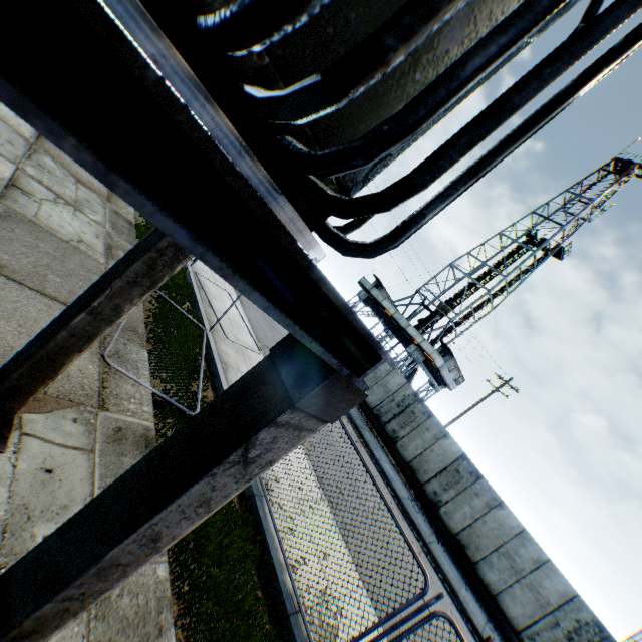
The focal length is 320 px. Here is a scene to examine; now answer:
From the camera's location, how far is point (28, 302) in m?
4.80

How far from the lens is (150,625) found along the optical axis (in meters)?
3.32

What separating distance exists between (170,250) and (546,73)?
9.01 ft

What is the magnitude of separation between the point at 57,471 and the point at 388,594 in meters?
8.37

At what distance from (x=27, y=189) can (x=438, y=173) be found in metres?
8.95

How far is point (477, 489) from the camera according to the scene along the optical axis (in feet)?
51.1

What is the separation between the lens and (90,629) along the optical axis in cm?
291

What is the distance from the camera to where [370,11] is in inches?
47.1

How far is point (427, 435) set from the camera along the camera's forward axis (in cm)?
1778

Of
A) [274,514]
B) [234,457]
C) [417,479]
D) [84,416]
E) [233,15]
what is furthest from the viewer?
[417,479]

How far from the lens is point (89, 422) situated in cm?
429

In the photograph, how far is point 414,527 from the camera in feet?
44.4

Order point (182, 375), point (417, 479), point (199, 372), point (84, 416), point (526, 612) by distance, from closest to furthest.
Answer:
point (84, 416), point (182, 375), point (199, 372), point (526, 612), point (417, 479)

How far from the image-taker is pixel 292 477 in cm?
768

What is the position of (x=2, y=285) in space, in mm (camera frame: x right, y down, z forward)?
(-4585, -513, 4621)

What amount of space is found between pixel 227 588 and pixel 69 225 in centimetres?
771

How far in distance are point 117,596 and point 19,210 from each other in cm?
671

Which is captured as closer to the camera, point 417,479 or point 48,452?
point 48,452

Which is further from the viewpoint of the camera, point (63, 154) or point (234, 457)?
point (63, 154)

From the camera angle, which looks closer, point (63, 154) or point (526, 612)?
point (63, 154)

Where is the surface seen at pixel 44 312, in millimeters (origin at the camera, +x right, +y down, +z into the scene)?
(-4234, -131, 4918)

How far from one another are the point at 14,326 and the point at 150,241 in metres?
3.13

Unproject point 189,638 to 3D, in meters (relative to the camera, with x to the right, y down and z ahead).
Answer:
(-1.49, 3.58, 3.62)
